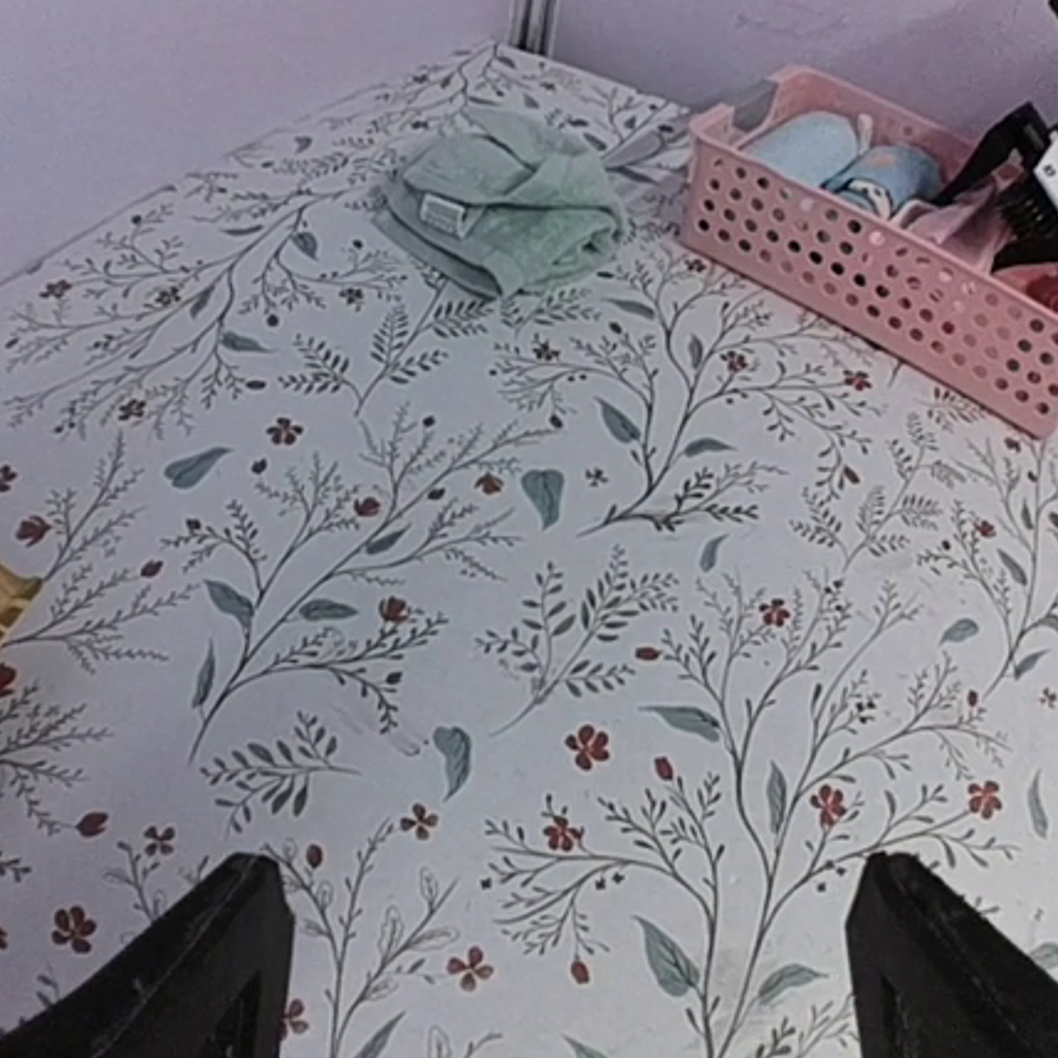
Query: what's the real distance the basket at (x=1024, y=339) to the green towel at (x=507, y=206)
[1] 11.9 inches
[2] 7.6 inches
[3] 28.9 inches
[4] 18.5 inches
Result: [1]
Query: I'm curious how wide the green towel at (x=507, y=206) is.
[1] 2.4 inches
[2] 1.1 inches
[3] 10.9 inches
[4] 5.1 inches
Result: [4]
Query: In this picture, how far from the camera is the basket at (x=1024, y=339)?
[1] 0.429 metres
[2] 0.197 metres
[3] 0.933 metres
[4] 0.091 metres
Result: [1]
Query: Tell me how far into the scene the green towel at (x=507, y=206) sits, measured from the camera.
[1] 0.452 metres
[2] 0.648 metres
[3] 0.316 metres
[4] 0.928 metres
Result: [1]
